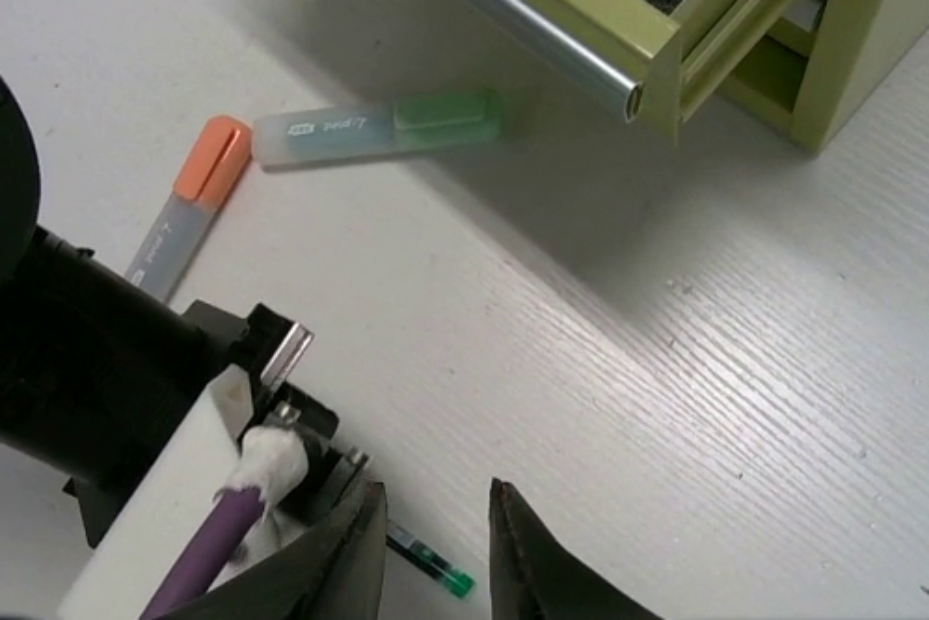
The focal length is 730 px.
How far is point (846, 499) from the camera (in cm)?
26.8
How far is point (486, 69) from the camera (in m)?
0.33
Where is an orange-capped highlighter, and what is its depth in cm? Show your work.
Position in the image: (220, 155)
Edge pixels: (171, 195), (212, 217)
Apparent span = sqrt((212 - 171)^2 + (217 - 195)^2) = 47 px
Actual span ≈ 2.2 cm
Distance from the camera = focal length * actual span / apparent span = 730 * 2.2 / 47 = 34.2 cm
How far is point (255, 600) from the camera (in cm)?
8.6
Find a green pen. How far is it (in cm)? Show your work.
Position in the image: (457, 118)
Edge pixels: (374, 107), (380, 155)
Apparent span = sqrt((380 - 374)^2 + (155 - 107)^2) = 48 px
Actual span ≈ 2.1 cm
Distance from the camera = focal length * actual span / apparent span = 730 * 2.1 / 48 = 31.9 cm
